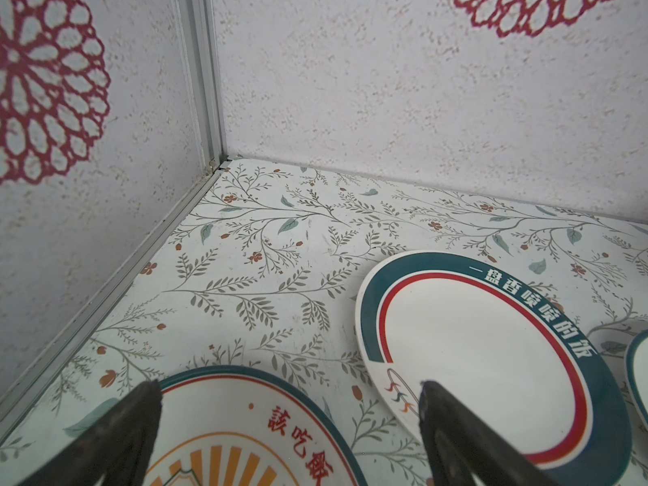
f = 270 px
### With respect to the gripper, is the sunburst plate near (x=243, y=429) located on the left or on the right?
left

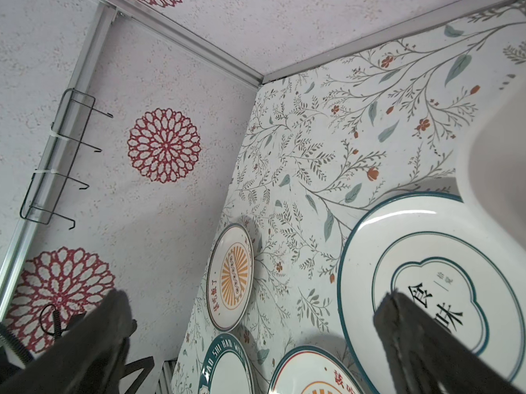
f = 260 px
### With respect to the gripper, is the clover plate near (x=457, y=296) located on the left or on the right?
right

